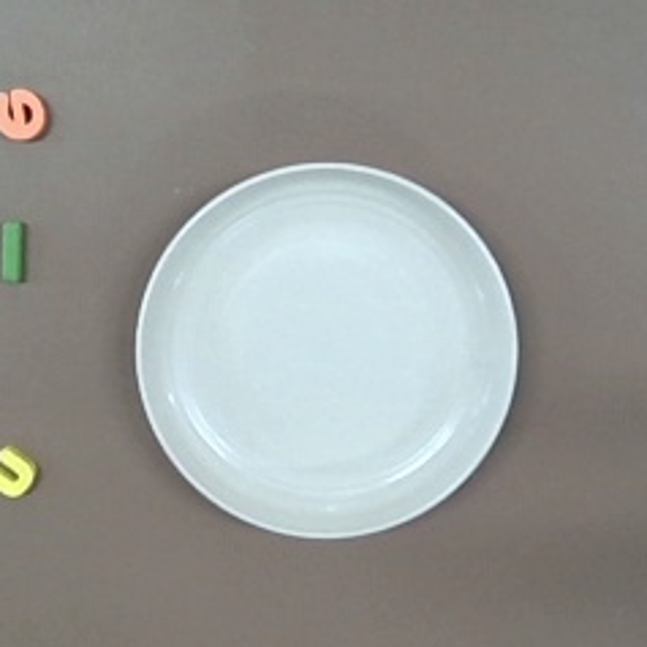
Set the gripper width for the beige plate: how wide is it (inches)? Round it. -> 8 inches
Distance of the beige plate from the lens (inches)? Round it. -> 22 inches
